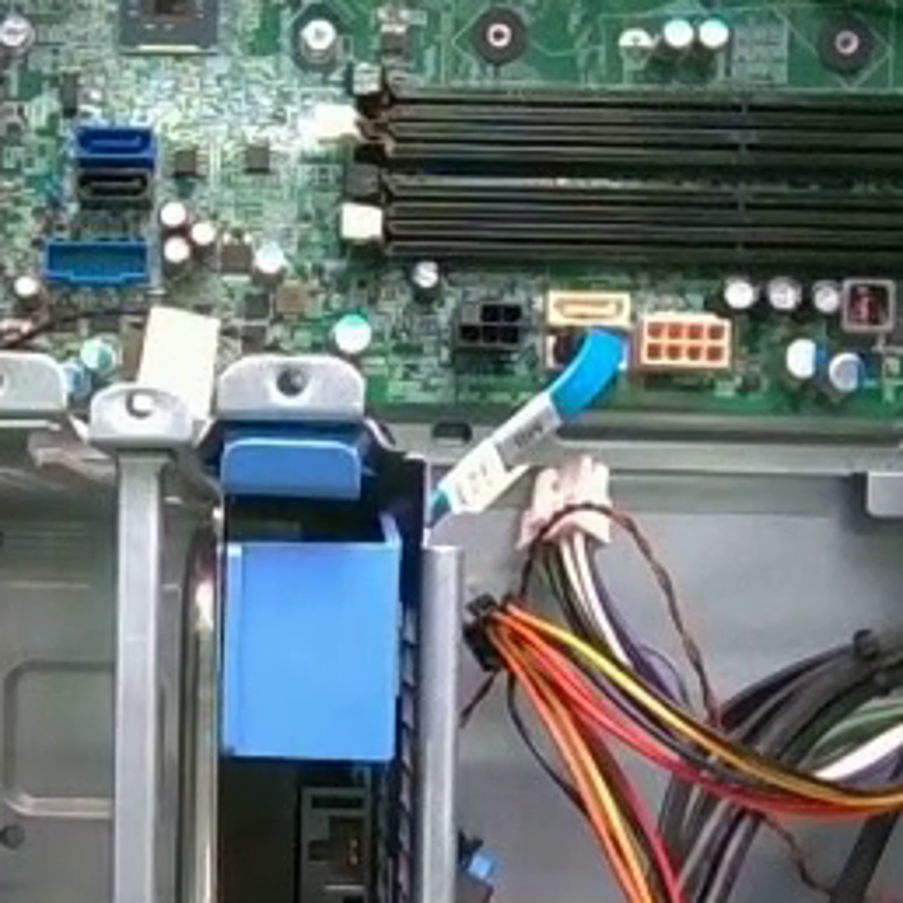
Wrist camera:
[request] Between saying the blue plastic latch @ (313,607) is on the photo's right and saying it is on the photo's left, which is accurate, the first or the second?
[reply] the second
[request] If the blue plastic latch gets towed away from the middle of the image, which side goes last, left or right?
[reply] right
